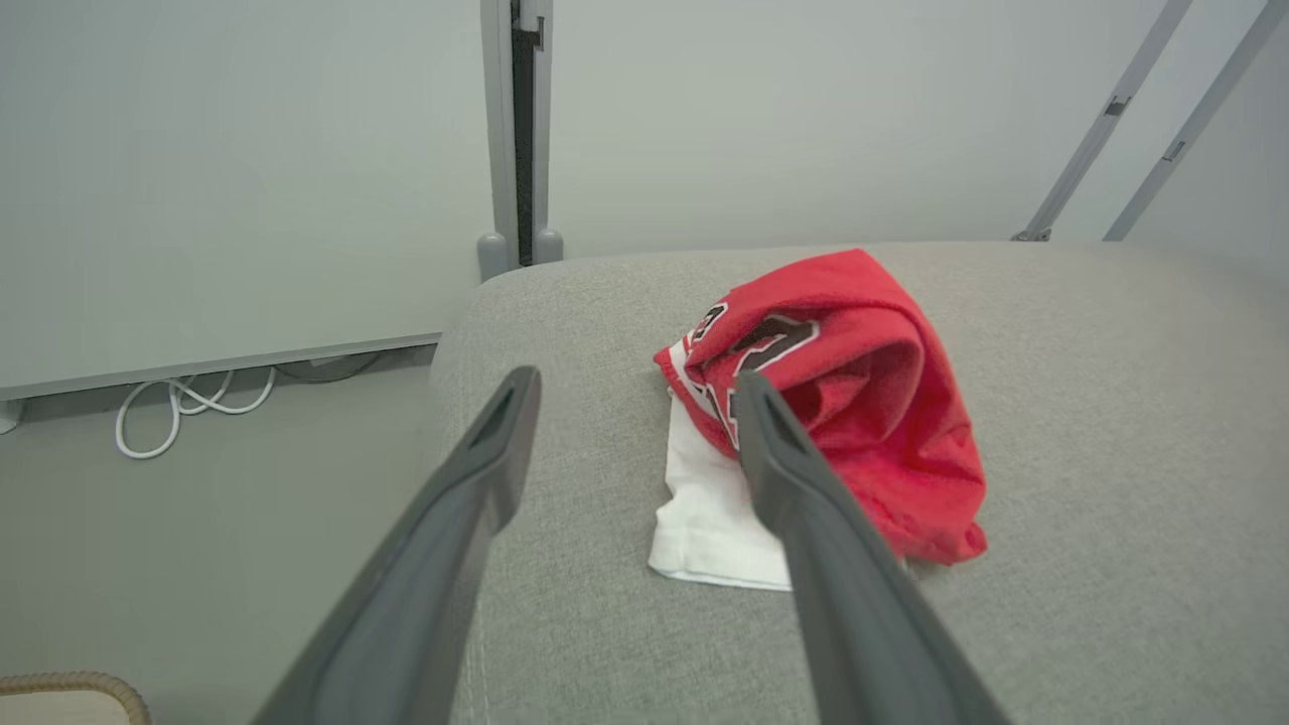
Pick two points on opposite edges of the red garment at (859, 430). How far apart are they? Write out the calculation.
Actual size ≈ 15.3 cm
Edge pixels: (741, 286), (965, 559)
Size in the image = √((965 - 741)² + (559 - 286)²) = 353 px
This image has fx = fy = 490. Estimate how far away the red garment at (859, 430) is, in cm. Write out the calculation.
Depth = focal length × actual size / size in the image = 490 × 15.3 / 353 = 21.2 cm
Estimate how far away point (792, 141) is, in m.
0.729
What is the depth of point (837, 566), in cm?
6.5
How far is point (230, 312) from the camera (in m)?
0.624
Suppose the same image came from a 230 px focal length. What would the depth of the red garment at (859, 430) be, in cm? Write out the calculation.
Depth = focal length × actual size / size in the image = 230 × 15.3 / 353 = 10.0 cm
